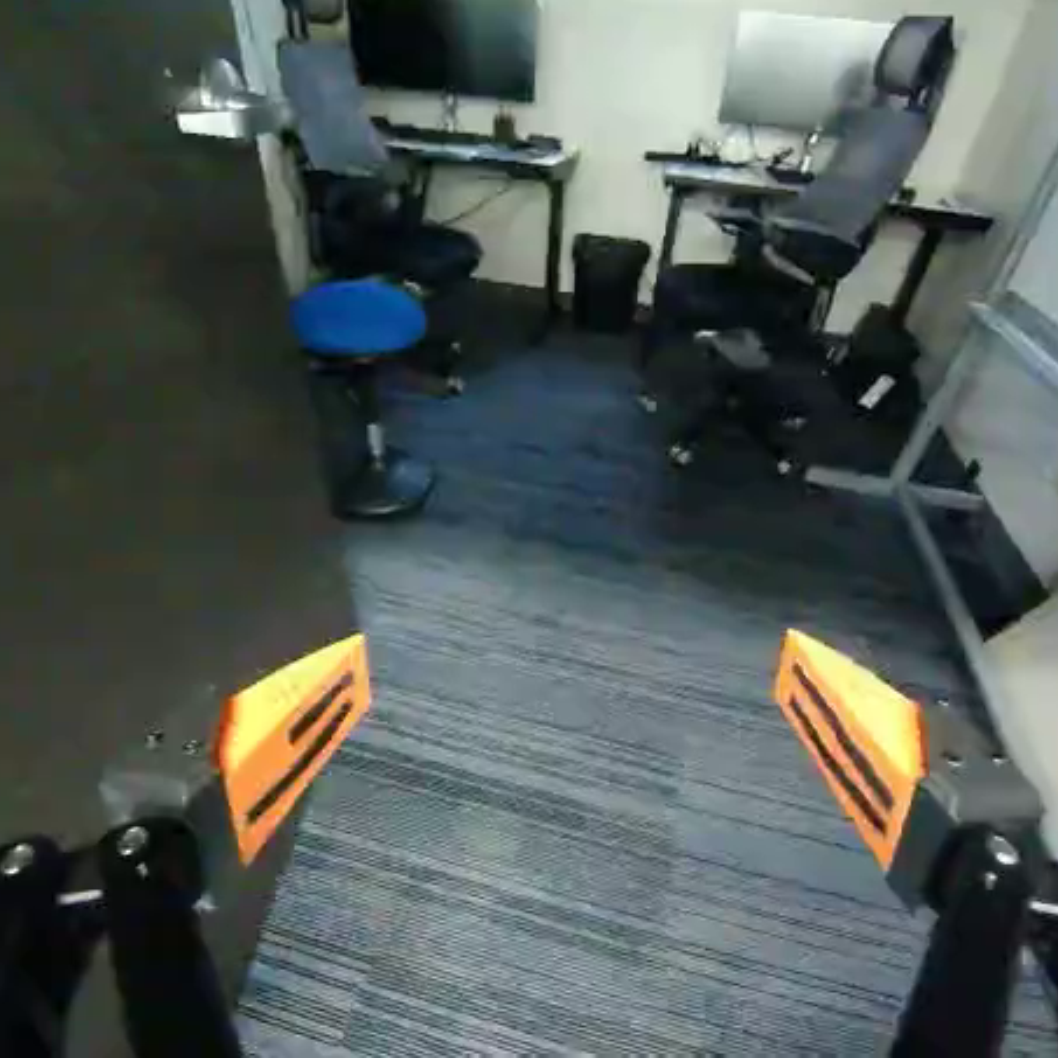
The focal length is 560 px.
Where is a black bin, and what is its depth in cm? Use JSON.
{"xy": [608, 262], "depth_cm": 274.2}
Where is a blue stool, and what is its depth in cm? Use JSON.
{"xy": [353, 323], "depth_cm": 129.7}
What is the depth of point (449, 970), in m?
0.84
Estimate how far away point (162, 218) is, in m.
0.54
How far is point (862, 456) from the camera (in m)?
2.12
